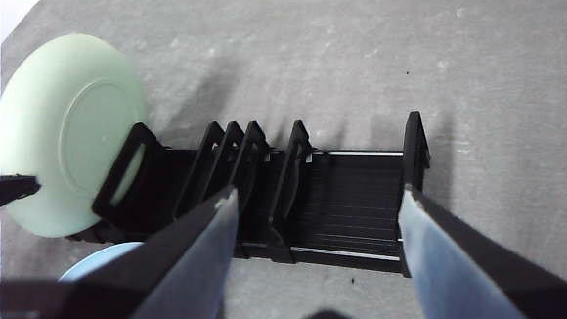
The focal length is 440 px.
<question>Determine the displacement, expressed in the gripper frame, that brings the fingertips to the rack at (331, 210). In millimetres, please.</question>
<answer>right by 12 millimetres, down by 168 millimetres and forward by 243 millimetres</answer>
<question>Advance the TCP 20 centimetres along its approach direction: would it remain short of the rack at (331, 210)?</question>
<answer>yes</answer>
